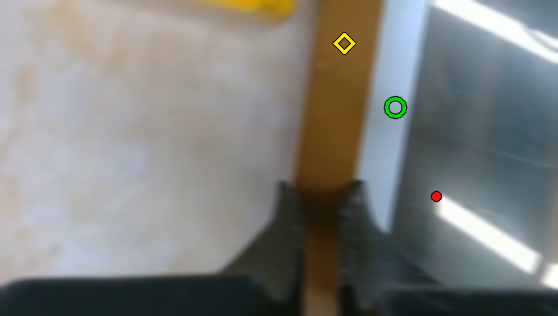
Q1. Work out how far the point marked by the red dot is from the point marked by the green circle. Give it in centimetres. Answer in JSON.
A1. {"value_cm": 3.2}

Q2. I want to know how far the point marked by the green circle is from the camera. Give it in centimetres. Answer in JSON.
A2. {"value_cm": 14.5}

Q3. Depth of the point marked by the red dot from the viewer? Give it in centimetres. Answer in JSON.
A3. {"value_cm": 14.4}

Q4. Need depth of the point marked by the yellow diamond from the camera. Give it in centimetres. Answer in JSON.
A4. {"value_cm": 12.5}

